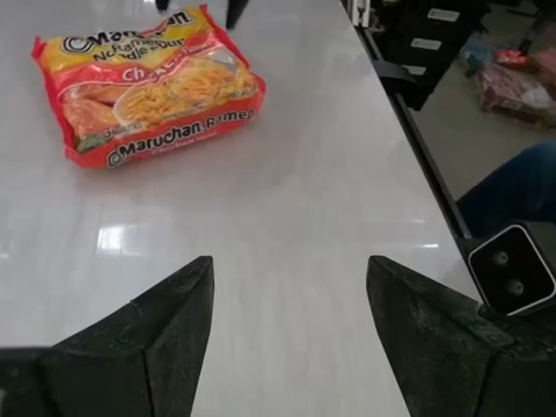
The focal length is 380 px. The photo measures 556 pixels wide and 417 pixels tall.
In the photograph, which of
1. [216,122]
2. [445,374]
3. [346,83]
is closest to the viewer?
[445,374]

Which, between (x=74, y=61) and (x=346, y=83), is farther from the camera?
(x=346, y=83)

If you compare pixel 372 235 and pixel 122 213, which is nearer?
pixel 122 213

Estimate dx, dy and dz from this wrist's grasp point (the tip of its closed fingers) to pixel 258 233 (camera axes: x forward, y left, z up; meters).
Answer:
(0.113, 0.016, 0.005)

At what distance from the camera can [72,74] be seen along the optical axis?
224 millimetres

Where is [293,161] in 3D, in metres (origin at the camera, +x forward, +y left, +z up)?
(0.263, -0.010, 0.033)

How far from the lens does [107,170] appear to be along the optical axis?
22.7 cm

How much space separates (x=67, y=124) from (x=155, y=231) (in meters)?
0.080

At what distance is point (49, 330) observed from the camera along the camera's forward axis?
16.8 centimetres

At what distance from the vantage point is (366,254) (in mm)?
229

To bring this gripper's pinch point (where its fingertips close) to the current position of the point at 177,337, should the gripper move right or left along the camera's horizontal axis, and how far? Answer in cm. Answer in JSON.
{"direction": "left", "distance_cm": 2.4}

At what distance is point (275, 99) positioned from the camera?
0.979 feet

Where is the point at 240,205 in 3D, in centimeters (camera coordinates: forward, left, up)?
(23.2, 2.4, 0.2)

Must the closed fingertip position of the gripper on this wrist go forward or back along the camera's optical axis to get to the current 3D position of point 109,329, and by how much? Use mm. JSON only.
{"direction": "back", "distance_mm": 47}

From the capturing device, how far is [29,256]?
0.611 feet

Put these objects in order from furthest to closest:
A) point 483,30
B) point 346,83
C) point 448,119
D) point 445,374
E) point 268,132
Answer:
point 483,30 → point 448,119 → point 346,83 → point 268,132 → point 445,374

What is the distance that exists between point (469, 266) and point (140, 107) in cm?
22.2

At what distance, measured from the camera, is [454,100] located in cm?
194.1

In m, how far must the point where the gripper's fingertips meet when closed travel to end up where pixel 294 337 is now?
0.093

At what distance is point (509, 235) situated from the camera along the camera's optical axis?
213 millimetres

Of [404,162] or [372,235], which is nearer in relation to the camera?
[372,235]

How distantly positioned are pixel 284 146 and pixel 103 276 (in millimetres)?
147

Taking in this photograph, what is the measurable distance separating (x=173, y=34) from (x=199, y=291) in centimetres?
22.9

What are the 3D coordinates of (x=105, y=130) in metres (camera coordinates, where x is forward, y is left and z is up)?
(0.208, 0.098, 0.044)

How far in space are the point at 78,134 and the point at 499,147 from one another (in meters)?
1.960

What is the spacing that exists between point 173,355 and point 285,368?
0.124 metres

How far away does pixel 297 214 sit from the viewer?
0.237 meters
